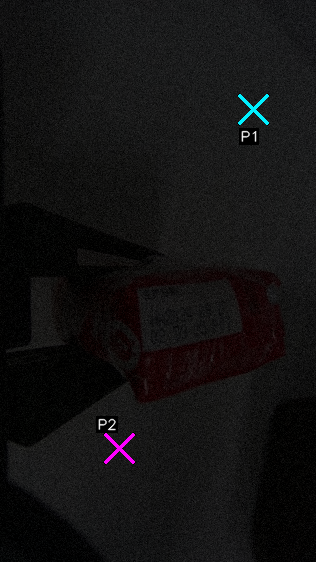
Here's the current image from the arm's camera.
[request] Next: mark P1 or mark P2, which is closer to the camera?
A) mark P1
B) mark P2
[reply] B) mark P2
